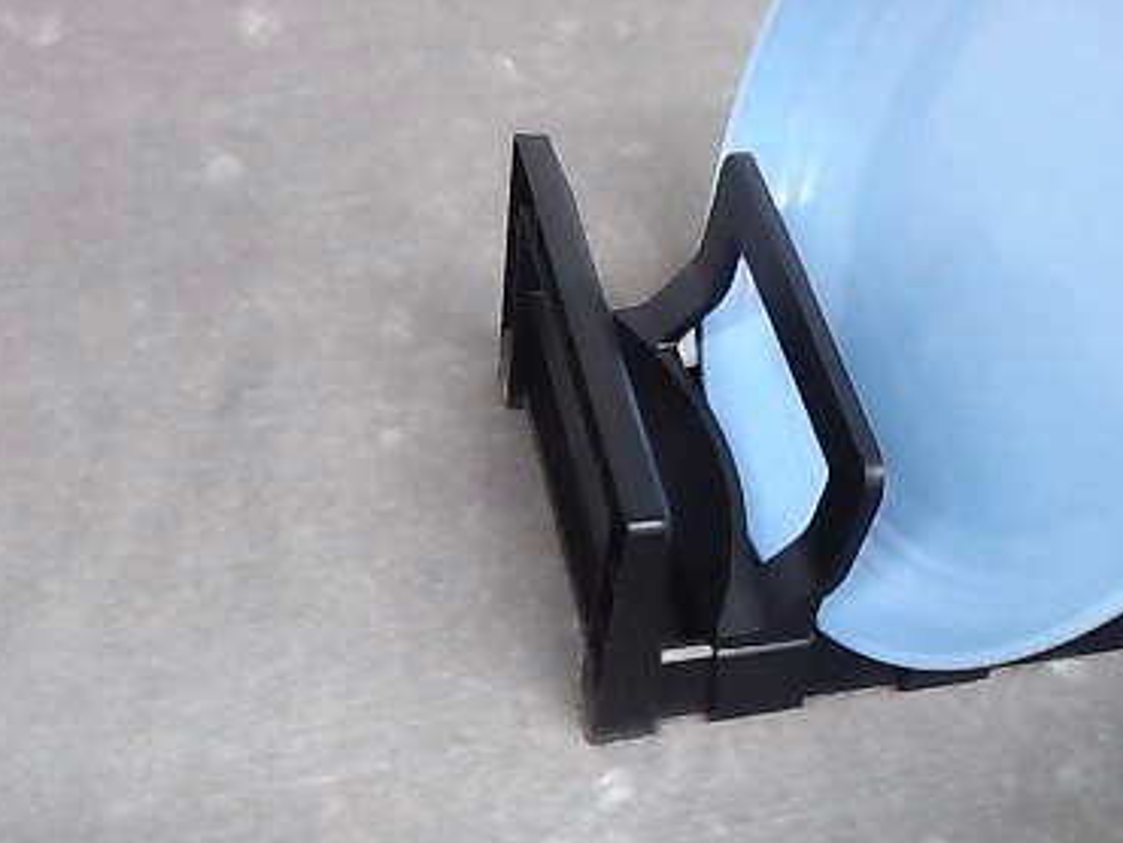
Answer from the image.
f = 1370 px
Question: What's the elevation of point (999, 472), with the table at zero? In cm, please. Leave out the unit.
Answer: 5.7

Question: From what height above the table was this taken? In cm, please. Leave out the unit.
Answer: 28.4

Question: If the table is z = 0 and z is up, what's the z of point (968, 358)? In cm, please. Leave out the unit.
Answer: 6.3

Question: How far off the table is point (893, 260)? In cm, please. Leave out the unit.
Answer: 5.8

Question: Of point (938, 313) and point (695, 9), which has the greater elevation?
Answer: point (938, 313)

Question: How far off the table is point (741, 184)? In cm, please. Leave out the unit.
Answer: 7.5

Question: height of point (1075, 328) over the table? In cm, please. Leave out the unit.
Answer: 8.8

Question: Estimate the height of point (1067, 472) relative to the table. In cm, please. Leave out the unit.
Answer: 7.3

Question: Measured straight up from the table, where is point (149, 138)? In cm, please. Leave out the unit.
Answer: 0.0

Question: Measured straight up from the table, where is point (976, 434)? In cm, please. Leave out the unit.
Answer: 5.6

